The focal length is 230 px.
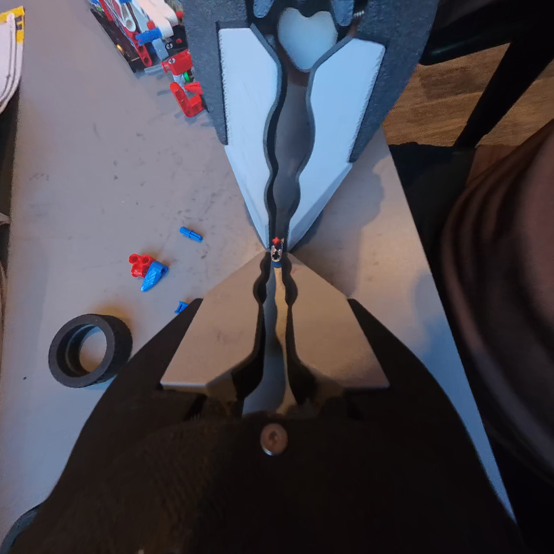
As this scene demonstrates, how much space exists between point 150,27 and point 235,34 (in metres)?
0.127

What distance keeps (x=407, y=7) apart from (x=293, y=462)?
0.141m

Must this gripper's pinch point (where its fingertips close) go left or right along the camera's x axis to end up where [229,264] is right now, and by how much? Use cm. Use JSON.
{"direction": "left", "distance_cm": 3.2}

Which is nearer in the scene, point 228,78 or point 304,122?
point 228,78

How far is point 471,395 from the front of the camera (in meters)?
0.129

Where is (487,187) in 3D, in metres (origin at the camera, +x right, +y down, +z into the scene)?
(0.181, -0.076, 0.199)

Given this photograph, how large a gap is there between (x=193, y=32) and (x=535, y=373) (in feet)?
0.838

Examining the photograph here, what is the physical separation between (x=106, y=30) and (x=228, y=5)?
0.225 meters

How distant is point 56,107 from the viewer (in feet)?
0.687

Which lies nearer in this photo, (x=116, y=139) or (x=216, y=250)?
(x=216, y=250)

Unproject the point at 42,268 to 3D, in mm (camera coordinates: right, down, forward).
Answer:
(-171, -6, 170)

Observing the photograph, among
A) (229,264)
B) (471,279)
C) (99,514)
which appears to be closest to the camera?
(99,514)

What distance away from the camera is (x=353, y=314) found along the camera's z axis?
8.8 centimetres

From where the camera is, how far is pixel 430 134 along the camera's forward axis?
95.7 centimetres

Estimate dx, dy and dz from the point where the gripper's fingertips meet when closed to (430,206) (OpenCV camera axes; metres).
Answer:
(0.166, -0.061, 0.098)

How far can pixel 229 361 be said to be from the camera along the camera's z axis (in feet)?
0.231

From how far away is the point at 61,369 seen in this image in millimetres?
136

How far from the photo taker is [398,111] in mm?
994

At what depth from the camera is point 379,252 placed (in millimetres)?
153

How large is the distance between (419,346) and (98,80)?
1.120ft

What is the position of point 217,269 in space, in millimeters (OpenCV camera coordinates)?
(-41, -5, 160)

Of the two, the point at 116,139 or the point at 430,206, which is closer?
the point at 116,139

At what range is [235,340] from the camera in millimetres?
77

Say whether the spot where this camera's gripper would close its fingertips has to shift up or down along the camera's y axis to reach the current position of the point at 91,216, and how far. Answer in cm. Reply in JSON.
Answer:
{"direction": "up", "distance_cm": 3.1}

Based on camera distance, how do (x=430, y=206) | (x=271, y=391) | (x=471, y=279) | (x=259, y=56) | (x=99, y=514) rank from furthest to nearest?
1. (x=430, y=206)
2. (x=471, y=279)
3. (x=271, y=391)
4. (x=259, y=56)
5. (x=99, y=514)

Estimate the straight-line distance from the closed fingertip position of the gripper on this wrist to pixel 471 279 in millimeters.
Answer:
157

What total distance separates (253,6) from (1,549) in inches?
10.72
